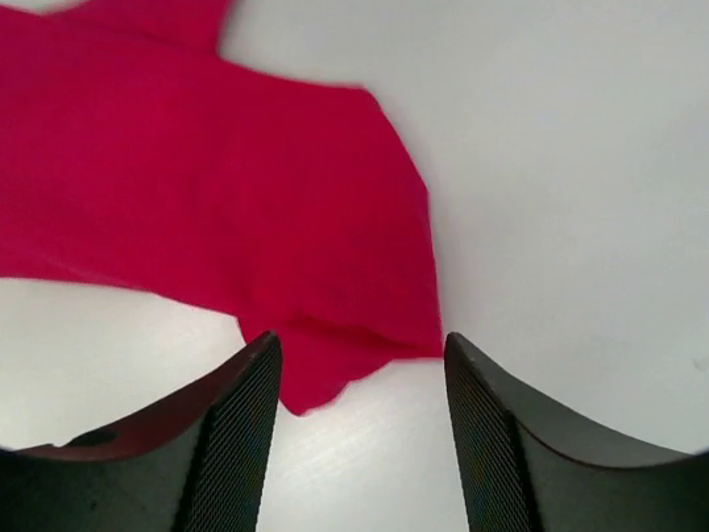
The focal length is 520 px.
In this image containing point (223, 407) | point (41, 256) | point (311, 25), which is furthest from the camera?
point (311, 25)

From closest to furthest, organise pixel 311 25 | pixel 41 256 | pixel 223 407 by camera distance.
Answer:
pixel 223 407
pixel 41 256
pixel 311 25

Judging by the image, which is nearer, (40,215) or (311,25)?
(40,215)

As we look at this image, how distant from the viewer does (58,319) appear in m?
0.365

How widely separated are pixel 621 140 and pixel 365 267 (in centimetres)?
20.5

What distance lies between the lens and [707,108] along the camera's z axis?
0.364m

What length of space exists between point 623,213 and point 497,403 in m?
0.327

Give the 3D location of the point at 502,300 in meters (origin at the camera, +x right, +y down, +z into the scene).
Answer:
(0.106, 0.025, 0.364)

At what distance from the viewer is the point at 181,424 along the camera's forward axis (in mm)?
81

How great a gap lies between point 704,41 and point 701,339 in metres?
0.215

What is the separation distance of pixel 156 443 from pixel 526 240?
332 millimetres

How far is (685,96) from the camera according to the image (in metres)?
0.364

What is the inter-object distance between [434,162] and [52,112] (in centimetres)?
25.0

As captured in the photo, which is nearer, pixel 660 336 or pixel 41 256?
pixel 41 256

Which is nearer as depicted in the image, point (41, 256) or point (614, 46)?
point (41, 256)

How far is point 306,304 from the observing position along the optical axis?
0.347m

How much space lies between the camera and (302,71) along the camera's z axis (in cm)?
36.3

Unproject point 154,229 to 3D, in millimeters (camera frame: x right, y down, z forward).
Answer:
(-130, -24, 341)

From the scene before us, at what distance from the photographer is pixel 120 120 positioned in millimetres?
335

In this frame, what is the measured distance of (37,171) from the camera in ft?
1.090

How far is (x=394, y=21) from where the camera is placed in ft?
1.189

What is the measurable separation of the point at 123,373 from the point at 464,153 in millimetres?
286

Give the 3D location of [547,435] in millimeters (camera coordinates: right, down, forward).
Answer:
(28, 25, 74)
